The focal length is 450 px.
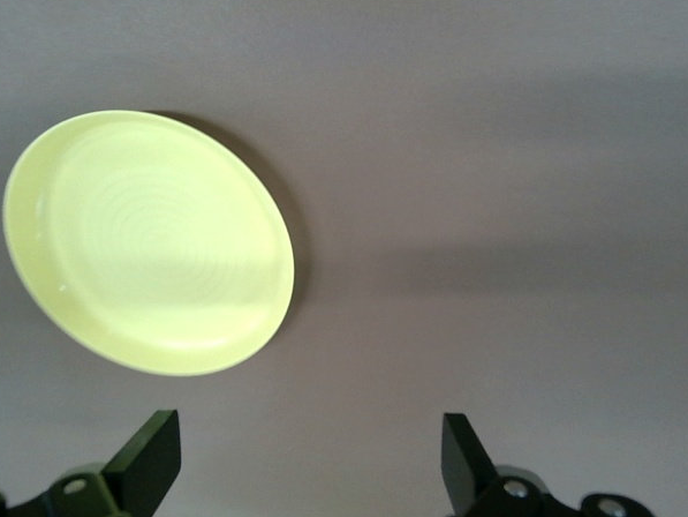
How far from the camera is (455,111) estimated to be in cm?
25.0

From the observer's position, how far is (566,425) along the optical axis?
1.132 ft

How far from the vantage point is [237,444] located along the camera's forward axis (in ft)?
1.241

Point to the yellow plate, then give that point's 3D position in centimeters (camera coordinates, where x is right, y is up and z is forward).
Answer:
(146, 242), at (-13.1, 1.0, 29.5)

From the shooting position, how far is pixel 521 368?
1.062 feet

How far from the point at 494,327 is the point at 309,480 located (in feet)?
0.715

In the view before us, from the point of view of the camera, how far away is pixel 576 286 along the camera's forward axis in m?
0.292

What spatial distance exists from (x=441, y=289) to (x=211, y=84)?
190 millimetres

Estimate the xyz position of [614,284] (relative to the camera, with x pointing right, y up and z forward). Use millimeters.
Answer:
(178, -17, 290)

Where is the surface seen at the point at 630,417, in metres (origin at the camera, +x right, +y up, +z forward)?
(0.220, -0.122, 0.337)

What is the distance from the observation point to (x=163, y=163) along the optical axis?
0.268 m

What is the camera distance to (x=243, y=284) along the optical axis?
0.990ft

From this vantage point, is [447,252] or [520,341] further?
[520,341]

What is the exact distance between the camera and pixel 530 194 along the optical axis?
10.52 inches

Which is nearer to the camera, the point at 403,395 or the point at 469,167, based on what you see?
the point at 469,167

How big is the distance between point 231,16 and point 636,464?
0.438 metres

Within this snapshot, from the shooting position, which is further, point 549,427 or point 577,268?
point 549,427

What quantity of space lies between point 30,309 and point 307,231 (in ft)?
0.726
